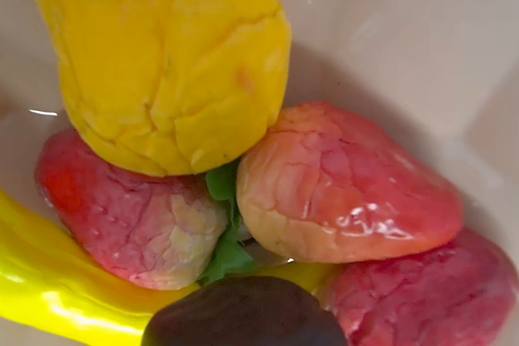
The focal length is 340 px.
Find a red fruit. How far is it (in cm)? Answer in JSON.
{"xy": [337, 197], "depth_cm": 9.9}
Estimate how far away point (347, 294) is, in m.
0.118
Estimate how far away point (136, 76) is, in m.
0.076
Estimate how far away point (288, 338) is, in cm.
8.1
